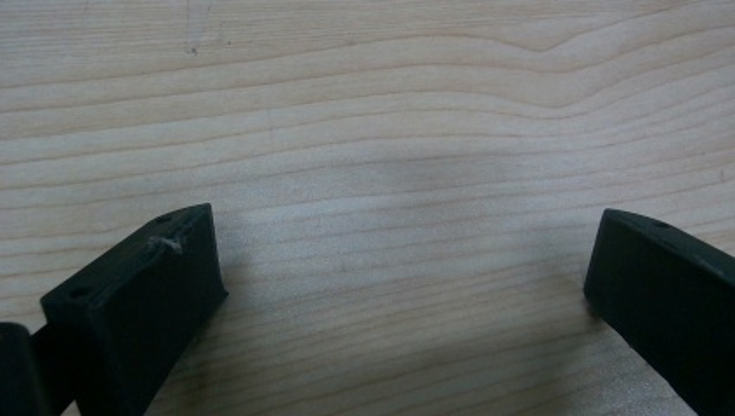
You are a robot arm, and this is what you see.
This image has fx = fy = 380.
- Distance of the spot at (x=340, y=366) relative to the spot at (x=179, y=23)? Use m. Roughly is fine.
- 0.13 metres.
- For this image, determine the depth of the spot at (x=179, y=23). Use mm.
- 136 millimetres.
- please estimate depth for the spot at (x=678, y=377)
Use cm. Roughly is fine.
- 6 centimetres.
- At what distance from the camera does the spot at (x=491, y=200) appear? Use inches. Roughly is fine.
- 4 inches.
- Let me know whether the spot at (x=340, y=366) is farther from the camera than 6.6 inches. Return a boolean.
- False
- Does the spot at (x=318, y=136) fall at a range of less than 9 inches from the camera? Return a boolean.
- True
